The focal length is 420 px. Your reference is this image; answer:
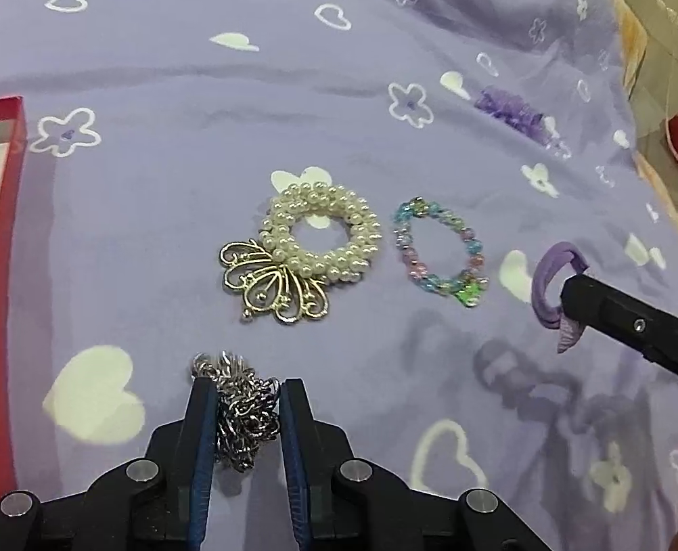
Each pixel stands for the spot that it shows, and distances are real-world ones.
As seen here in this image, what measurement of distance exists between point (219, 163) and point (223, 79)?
0.260 feet

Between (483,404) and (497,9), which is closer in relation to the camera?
(483,404)

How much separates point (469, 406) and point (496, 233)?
0.432 ft

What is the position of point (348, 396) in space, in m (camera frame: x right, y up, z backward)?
(0.005, -0.048, -0.165)

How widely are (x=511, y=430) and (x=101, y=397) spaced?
179mm

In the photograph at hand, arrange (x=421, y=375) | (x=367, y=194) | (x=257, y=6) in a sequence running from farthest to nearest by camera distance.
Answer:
(x=257, y=6) > (x=367, y=194) > (x=421, y=375)

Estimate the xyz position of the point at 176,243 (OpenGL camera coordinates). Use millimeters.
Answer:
(-72, 15, -177)

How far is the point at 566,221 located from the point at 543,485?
0.782 ft

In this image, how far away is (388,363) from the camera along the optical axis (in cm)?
18.1

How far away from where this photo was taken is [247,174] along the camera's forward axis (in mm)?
214

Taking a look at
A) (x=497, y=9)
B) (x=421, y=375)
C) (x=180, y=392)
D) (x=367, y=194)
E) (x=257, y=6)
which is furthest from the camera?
(x=497, y=9)

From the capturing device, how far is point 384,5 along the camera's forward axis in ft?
1.35

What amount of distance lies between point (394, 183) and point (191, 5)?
0.733 feet

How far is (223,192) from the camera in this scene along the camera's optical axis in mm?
202

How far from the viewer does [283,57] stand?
11.25 inches

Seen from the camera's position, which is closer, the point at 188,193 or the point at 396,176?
the point at 188,193

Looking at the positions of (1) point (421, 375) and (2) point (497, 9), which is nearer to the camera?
(1) point (421, 375)

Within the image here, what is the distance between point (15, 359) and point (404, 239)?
0.642 feet

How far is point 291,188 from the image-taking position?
0.685 feet

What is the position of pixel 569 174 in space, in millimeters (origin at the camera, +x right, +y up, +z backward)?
(244, 102, -378)

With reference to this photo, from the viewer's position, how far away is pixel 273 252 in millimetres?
185

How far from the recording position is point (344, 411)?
0.524ft

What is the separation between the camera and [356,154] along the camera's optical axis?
10.04 inches
